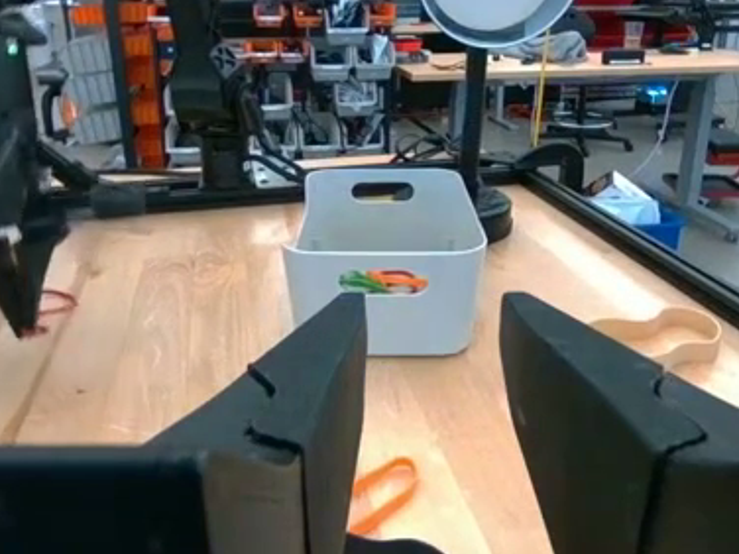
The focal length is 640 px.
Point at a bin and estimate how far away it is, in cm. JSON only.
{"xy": [407, 234], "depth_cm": 59.6}
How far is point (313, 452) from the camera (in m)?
0.06
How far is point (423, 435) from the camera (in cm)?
36.4
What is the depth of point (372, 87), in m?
2.37
